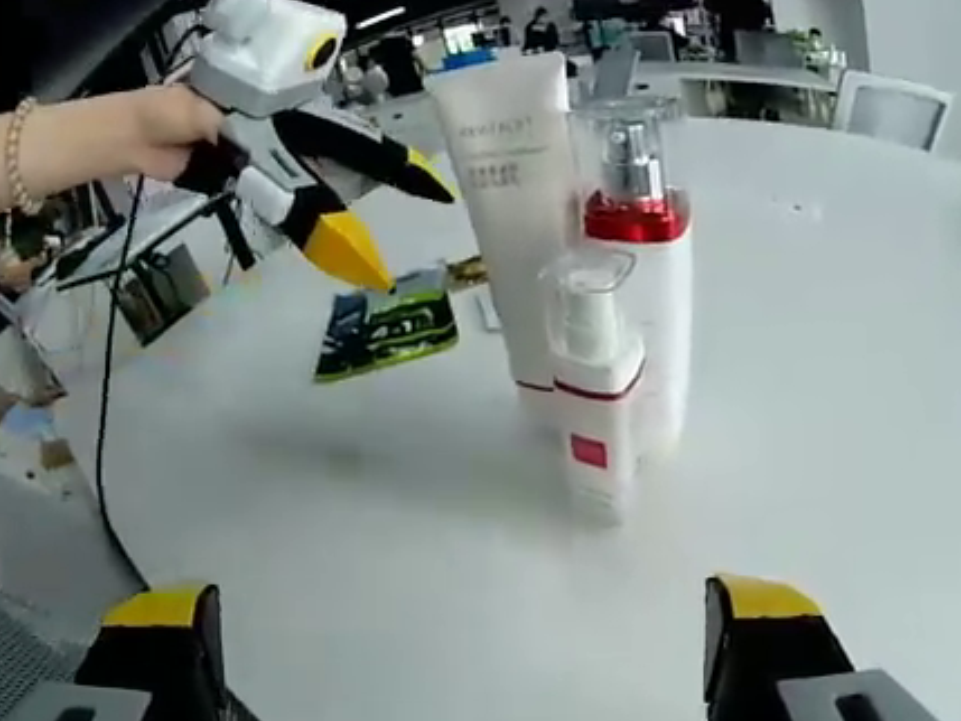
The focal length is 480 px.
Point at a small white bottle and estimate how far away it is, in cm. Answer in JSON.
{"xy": [594, 345], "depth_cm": 14.4}
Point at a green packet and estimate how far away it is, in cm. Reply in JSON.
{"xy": [375, 332], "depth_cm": 39.0}
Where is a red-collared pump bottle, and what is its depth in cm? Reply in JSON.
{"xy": [635, 209], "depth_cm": 15.1}
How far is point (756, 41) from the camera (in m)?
2.218
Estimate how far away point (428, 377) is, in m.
0.326
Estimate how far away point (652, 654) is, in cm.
14.9
